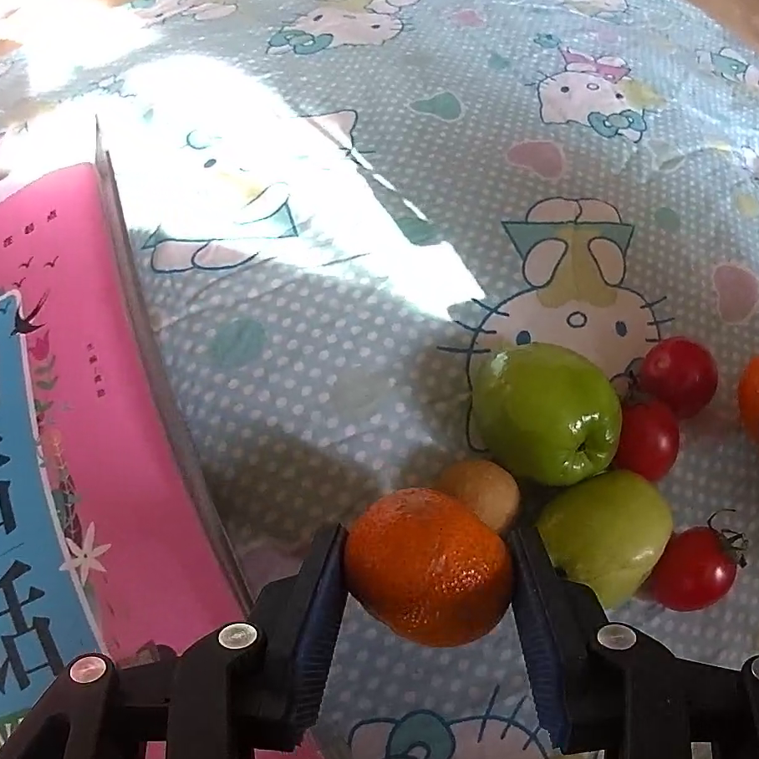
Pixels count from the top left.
Along the image's vertical axis, the orange @ 423,562 is displaced from the green fruit @ 543,408 in this direction: down.
If the robot picked up the green fruit @ 543,408, it would carry it to the orange @ 423,562 by moving it to the left in the frame.
